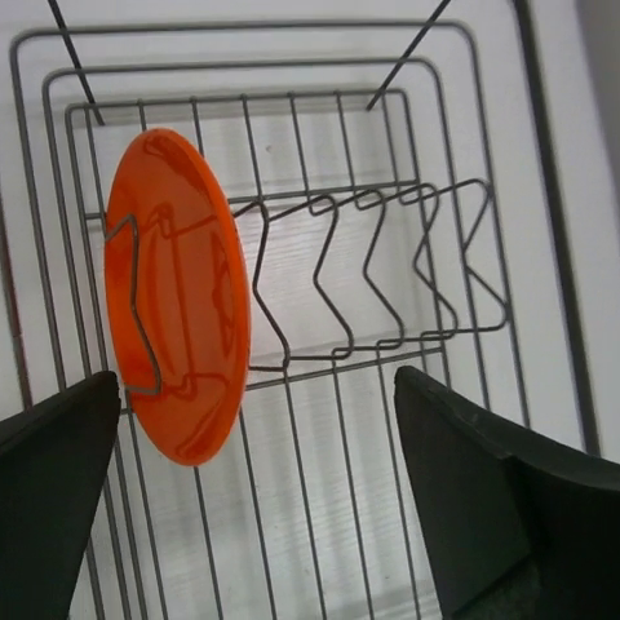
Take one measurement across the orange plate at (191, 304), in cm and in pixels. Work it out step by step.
True size ≈ 14.3 cm
Opposite edges: (153, 129), (201, 463)
Size in pixels = √((201 - 153)² + (463 - 129)²) = 337 px
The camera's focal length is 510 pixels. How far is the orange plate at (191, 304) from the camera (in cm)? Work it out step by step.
Distance from the camera = focal length · true size / size in pixels = 510 · 14.3 / 337 = 21.6 cm
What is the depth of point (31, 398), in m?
0.290
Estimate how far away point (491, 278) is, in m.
0.361
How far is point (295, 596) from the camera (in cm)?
32.3
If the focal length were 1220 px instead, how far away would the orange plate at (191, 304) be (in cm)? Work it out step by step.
Distance from the camera = focal length · true size / size in pixels = 1220 · 14.3 / 337 = 51.8 cm
